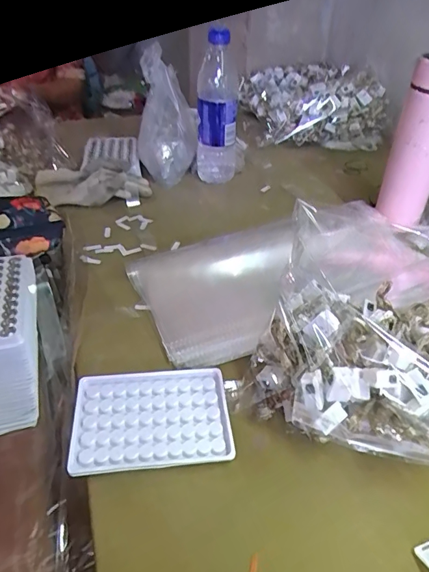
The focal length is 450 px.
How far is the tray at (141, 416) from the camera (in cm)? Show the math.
Edges: (71, 428), (228, 412)
Actual size: about 13.5 cm
Apparent size = sqrt((228 - 71)^2 + (428 - 412)^2) = 158 px
Depth = focal length * actual size / apparent size = 450 * 13.5 / 158 = 38.4 cm
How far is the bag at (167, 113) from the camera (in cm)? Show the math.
Edges: (158, 42), (153, 179)
Actual size: about 22.5 cm
Apparent size = sqrt((158 - 153)^2 + (179 - 42)^2) = 137 px
Depth = focal length * actual size / apparent size = 450 * 22.5 / 137 = 73.9 cm
